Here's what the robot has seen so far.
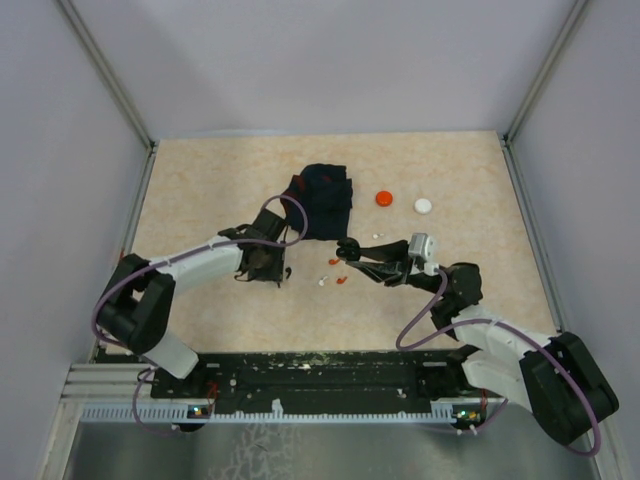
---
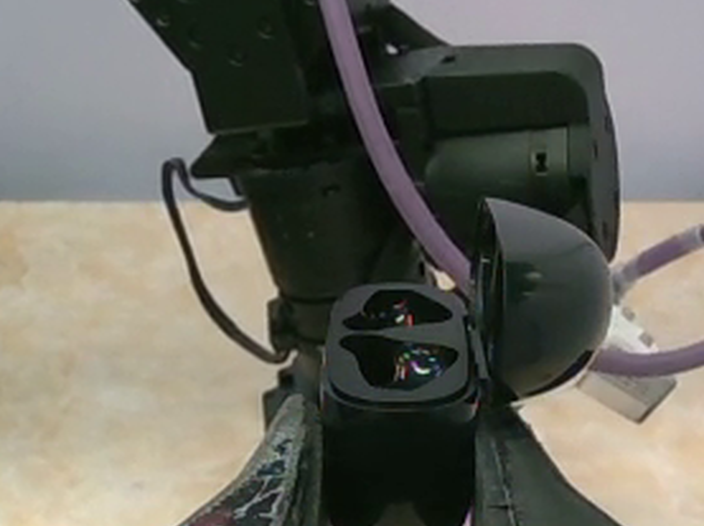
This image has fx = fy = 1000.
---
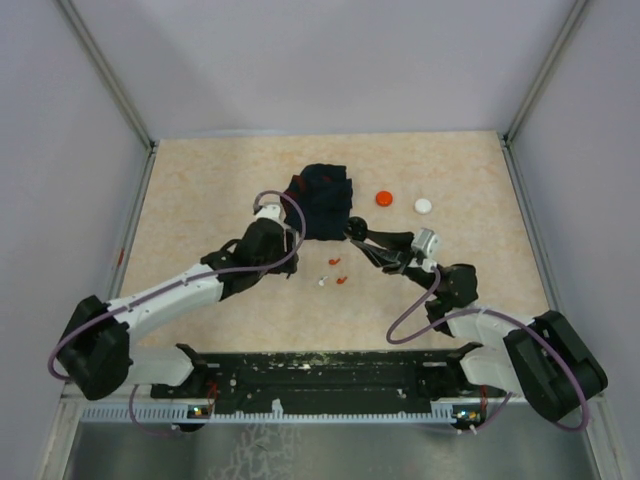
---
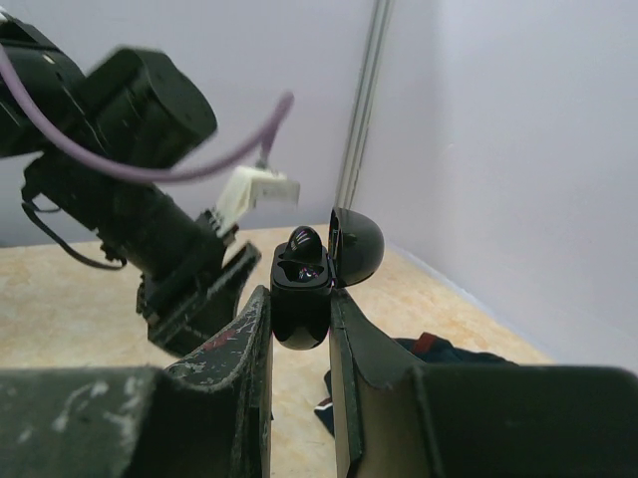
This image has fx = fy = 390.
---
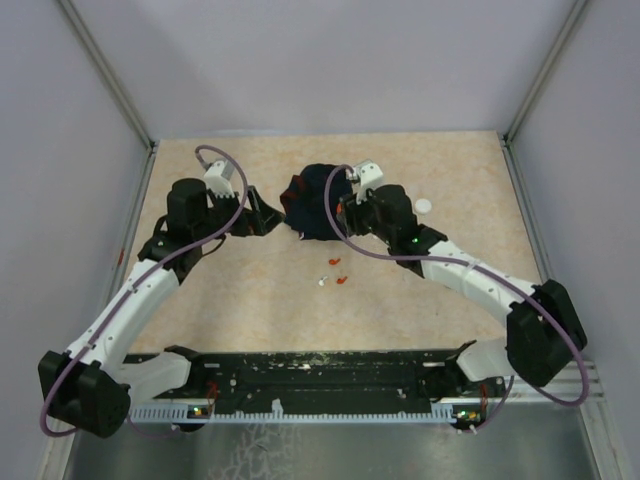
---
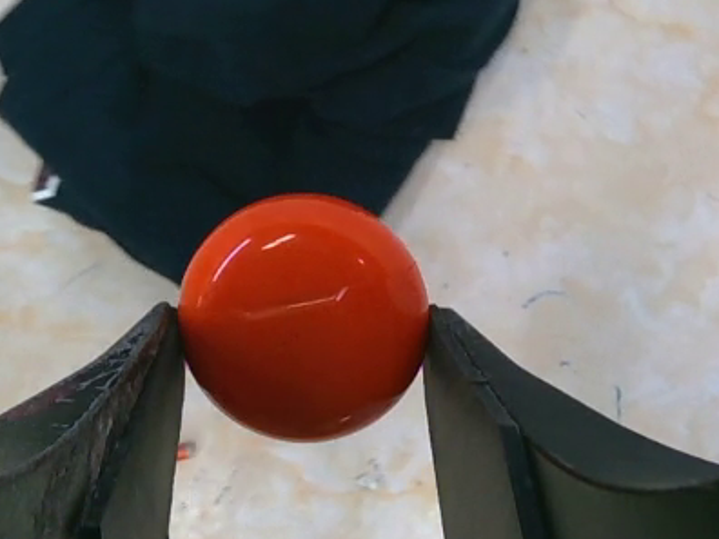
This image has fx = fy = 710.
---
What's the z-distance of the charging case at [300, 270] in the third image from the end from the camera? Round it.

13 cm

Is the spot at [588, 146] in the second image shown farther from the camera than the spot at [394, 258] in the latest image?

Yes

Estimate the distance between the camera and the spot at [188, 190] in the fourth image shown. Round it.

80 cm

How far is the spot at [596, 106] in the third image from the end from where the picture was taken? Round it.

53 cm

